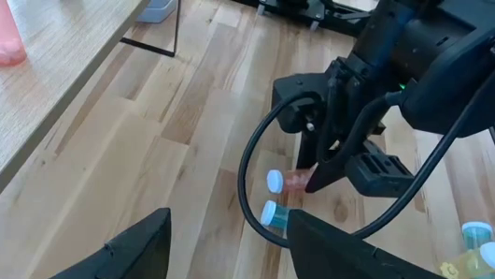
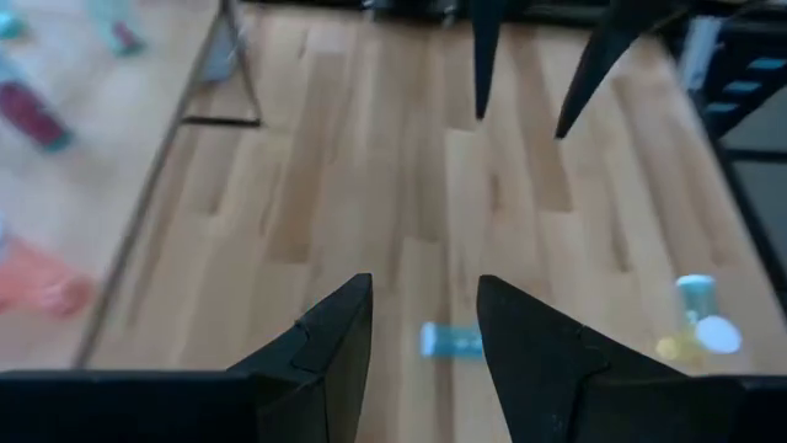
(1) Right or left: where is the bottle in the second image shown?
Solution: Left
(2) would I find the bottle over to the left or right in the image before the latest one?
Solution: Right
